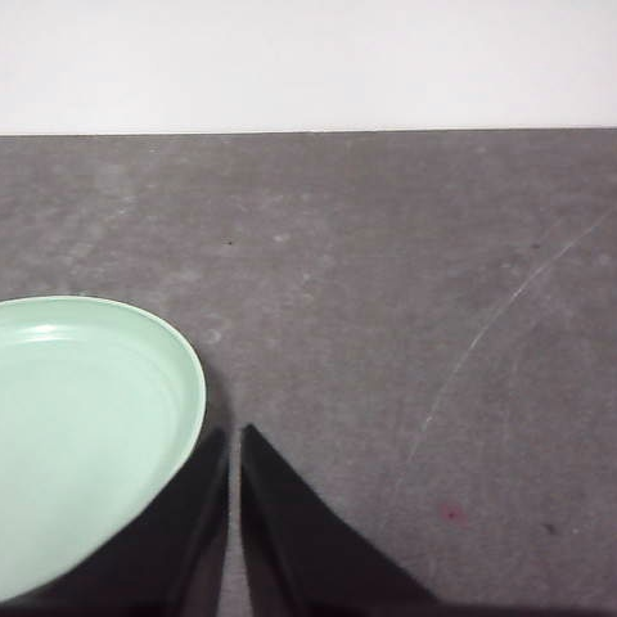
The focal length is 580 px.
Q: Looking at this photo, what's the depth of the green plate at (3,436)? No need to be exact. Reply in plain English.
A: Depth: 294 mm.
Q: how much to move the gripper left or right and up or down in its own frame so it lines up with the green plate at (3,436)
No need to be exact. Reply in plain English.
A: The gripper should go 116 mm left and 96 mm down.
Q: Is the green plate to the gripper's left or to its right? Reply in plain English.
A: Left, I think.
